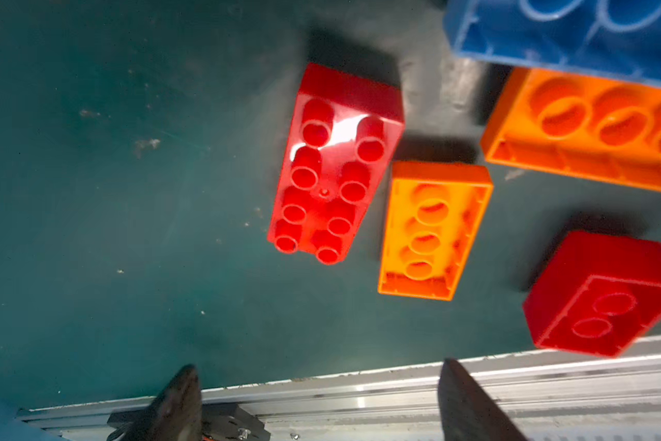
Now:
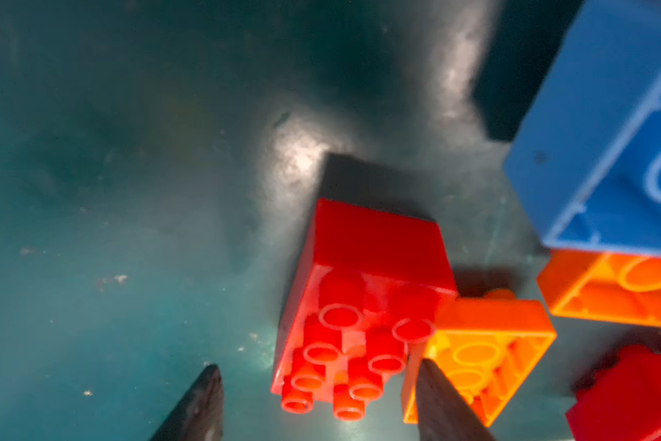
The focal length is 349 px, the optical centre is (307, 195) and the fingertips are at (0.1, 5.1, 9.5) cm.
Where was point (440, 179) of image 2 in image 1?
[402, 50]
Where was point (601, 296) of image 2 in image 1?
[525, 146]
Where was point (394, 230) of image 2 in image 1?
[365, 90]
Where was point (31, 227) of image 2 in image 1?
[91, 88]
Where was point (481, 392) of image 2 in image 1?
[445, 270]
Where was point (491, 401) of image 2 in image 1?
[451, 273]
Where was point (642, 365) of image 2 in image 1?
[580, 243]
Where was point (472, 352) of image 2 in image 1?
[430, 212]
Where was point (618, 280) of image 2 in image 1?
[536, 127]
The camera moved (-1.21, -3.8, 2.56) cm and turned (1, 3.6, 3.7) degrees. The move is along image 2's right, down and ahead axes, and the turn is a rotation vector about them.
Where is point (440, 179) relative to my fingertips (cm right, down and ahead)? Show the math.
Match in image 1: (402, 50)
Lens distortion: small, but non-square pixels can throw off triangulation
Depth by eye ~ 8.2 cm
Right of the camera = (x - centre x) * depth / focal length = (440 - 307) * 8.2 / 349 = 3.1 cm
Down from the camera = (y - centre y) * depth / focal length = (179 - 195) * 8.2 / 349 = -0.4 cm
From the fingertips = (right, down, depth) - fingertips = (3.1, -0.4, 8.2) - (0.1, 5.1, 9.5) = (3.0, -5.5, -1.3) cm
Between the fingers? no
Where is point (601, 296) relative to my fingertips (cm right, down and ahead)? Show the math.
Match in image 1: (525, 146)
Lens distortion: small
With the camera's turn undone = (525, 146) rotated by (-1, -3.6, -3.7) degrees = (492, 141)
Disparity in y = 141 - 296 = -155 px
Pixels from centre = 141 - 195 = -54 px
Depth = (focal length * move down - pixels from centre * move ahead) / disparity = (349 * (-3.8) - (-54) * 2.56) / (-155) = (-1326.2 - (-138.24)) / (-155) = -1187.96 / (-155) = 7.7 cm
Right of the camera = (x - centre x) * depth / focal length = (601 - 307) * 7.7 / 349 = 6.5 cm
Down from the camera = (y - centre y) * depth / focal length = (296 - 195) * 7.7 / 349 = 2.2 cm
From the fingertips = (right, down, depth) - fingertips = (6.5, 2.2, 7.7) - (0.1, 5.1, 9.5) = (6.4, -2.9, -1.8) cm
Between the fingers? no
